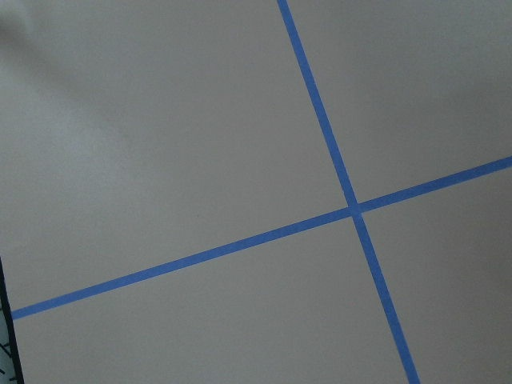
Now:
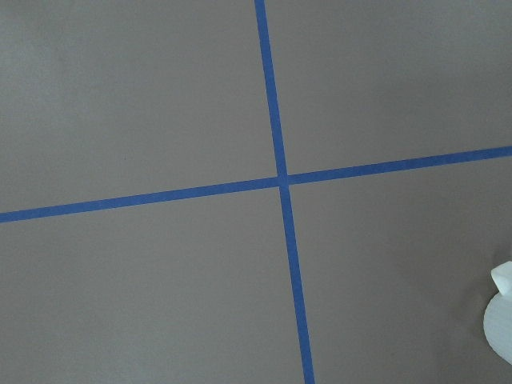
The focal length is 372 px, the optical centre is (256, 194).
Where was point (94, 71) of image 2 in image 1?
[157, 140]
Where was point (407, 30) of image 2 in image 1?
[447, 44]
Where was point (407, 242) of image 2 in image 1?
[498, 251]
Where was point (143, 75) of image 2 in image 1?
[202, 135]
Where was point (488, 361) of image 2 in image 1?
out of view
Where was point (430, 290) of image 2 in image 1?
out of view
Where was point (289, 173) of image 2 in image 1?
[359, 201]
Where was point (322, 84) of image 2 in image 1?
[374, 110]
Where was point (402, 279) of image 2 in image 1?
[501, 291]
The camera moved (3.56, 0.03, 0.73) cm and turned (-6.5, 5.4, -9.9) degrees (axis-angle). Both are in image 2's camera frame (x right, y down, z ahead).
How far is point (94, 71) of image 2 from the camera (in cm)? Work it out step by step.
Match in image 1: (157, 140)
Lens distortion: small
Corrected for the turn = (157, 140) rotated by (6.5, -5.4, 9.9) degrees = (131, 73)
Shift in x = 131 - 94 = 37 px
Pixels from centre = 131 - 256 = -125 px
Depth = (focal length * move right - pixels from centre * move ahead) / shift = (372 * 3.56 - (-125) * 0.73) / 37 = (1324.32 - (-91.25)) / 37 = 1415.57 / 37 = 38.3 cm
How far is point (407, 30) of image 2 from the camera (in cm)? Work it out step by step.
Match in image 1: (447, 44)
Lens distortion: small
Corrected for the turn = (447, 44) rotated by (6.5, -5.4, 9.9) degrees = (439, 34)
Shift in x = 439 - 407 = 32 px
Pixels from centre = 439 - 256 = 183 px
Depth = (focal length * move right - pixels from centre * move ahead) / shift = (372 * 3.56 - 183 * 0.73) / 32 = (1324.32 - 133.59) / 32 = 1190.73 / 32 = 37.2 cm
